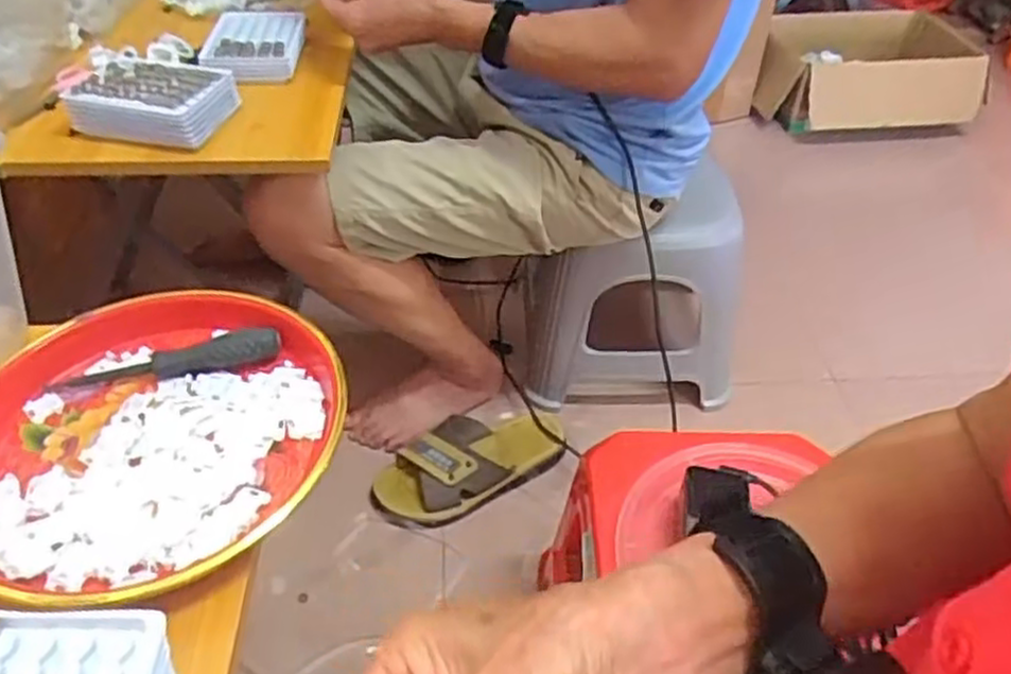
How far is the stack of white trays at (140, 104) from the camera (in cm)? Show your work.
Edge pixels: (60, 93), (234, 112)
Physical size ≈ 17.0 cm
Size in the image = sqrt((234 - 60)^2 + (112 - 93)^2) = 175 px
Focal length ≈ 770 px
Distance = focal length * physical size / size in the image = 770 * 17.0 / 175 = 74.8 cm
